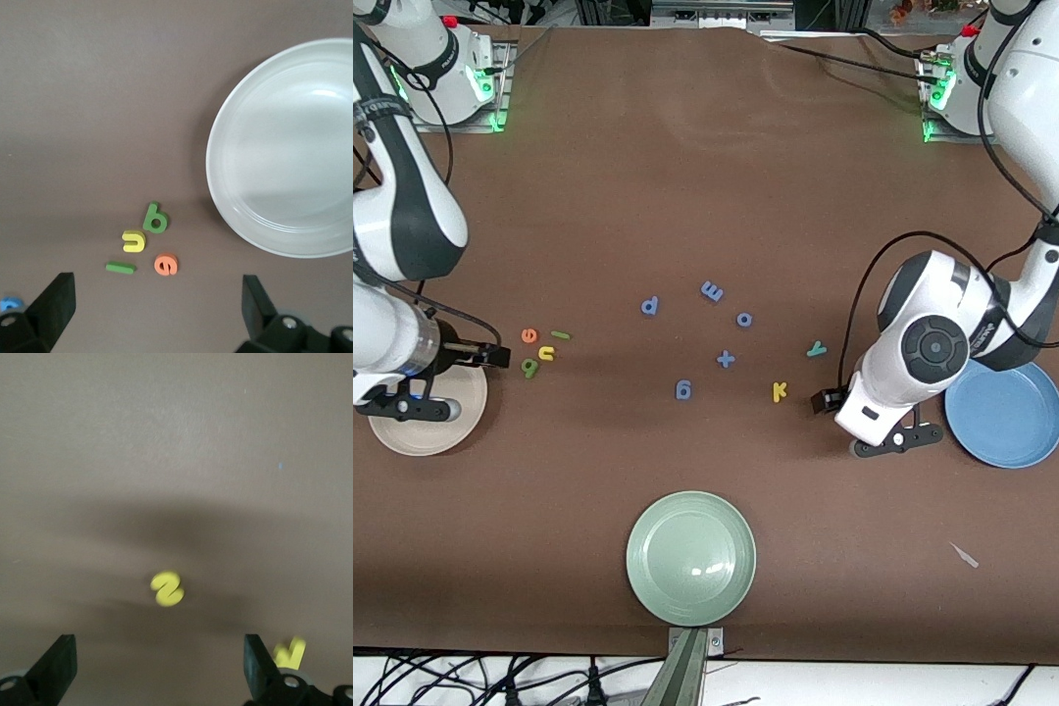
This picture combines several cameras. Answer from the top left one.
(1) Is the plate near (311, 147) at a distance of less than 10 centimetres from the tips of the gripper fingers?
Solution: nope
